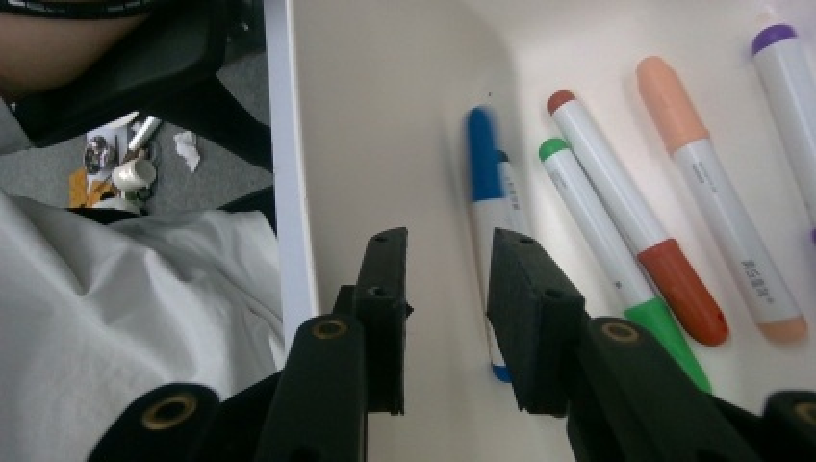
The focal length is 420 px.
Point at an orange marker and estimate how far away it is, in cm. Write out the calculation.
Pixel: (655, 249)
Edge pixels: (553, 95), (718, 343)
Span in pixels = sqrt((718 - 553)^2 + (343 - 95)^2) = 298 px
True span ≈ 13.4 cm
Depth = focal length * true span / span in pixels = 420 * 13.4 / 298 = 18.9 cm
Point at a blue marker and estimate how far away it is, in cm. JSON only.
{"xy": [491, 216], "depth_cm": 21.0}
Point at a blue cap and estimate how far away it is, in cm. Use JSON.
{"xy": [485, 179], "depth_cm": 21.3}
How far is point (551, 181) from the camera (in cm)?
21.7
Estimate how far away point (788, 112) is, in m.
0.17
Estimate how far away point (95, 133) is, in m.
1.40
